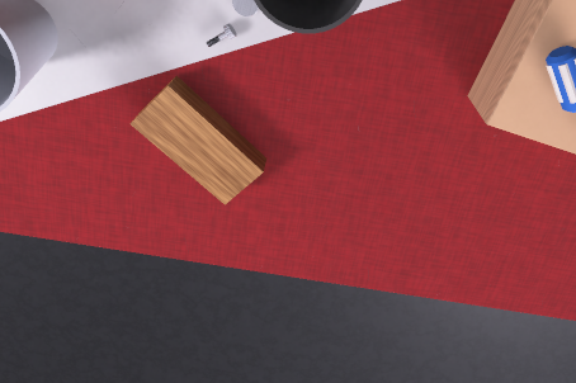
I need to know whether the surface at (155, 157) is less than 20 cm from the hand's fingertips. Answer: no
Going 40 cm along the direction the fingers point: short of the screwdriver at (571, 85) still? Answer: no
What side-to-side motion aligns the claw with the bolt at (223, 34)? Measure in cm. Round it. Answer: 7 cm to the left
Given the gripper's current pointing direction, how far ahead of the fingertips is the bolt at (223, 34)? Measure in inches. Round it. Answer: about 14 in
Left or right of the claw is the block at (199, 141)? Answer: left
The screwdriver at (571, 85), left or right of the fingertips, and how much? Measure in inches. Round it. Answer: 7 in to the right
